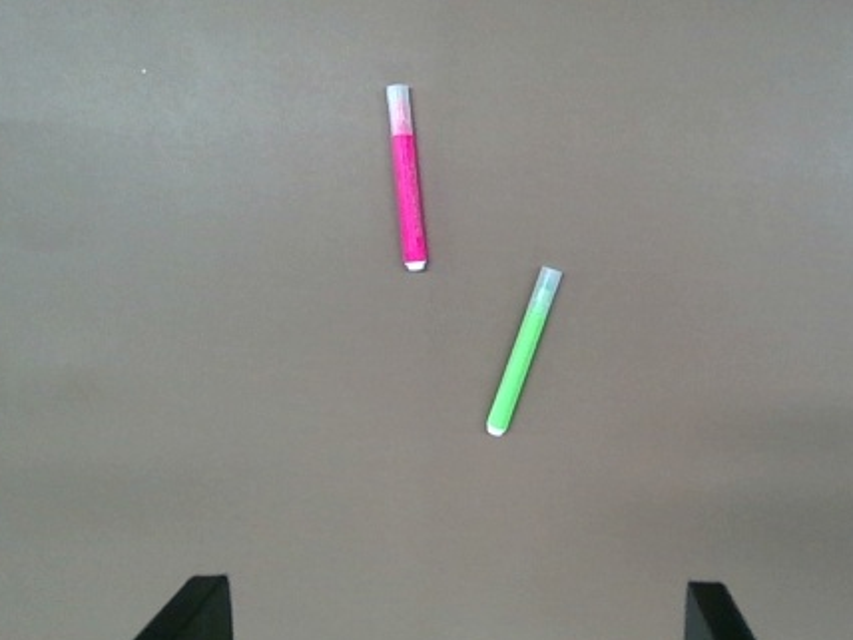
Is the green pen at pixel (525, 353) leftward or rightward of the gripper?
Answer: right
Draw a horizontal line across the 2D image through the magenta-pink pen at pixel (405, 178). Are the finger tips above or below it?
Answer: below
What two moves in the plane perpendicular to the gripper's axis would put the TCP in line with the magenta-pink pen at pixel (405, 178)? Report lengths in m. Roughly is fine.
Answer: 0.07 left, then 0.12 up
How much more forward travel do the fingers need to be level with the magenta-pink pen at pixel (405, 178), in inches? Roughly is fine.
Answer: 16
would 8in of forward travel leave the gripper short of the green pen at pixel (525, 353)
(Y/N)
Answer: Y
